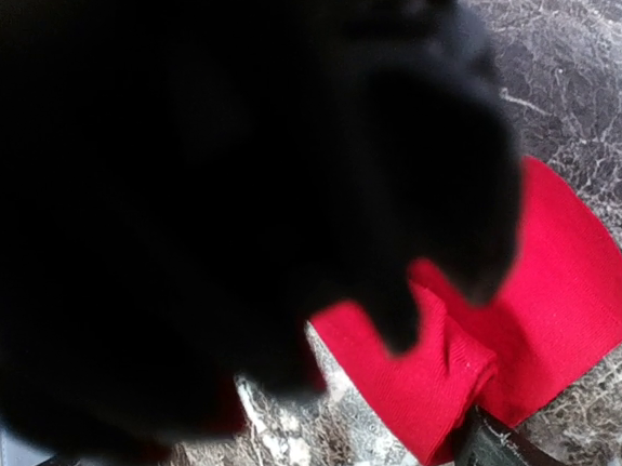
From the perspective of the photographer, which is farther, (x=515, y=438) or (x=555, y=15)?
(x=555, y=15)

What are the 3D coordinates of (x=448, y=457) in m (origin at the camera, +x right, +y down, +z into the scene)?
(0.030, 0.048, 0.065)

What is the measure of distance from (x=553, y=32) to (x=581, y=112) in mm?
28

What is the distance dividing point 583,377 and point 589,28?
10.0cm

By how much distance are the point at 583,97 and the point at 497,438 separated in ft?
0.30

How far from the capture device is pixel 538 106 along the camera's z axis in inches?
3.53

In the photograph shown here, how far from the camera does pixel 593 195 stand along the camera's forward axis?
3.13 inches

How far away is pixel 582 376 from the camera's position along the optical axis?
72 millimetres

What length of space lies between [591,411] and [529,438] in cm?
1.9

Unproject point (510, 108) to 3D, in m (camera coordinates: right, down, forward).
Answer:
(0.059, -0.036, 0.094)

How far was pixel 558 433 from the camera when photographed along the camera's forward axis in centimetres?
7.6

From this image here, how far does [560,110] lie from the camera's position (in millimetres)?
86

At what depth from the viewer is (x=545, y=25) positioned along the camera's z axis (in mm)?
88

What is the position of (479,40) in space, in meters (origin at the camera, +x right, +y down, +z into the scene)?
(0.055, -0.061, 0.100)

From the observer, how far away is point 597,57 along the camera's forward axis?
7.8 cm

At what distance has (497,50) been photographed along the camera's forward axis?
0.10 meters

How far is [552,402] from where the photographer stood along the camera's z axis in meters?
0.08

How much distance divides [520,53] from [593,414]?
10.6cm

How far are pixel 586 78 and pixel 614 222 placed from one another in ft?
0.14
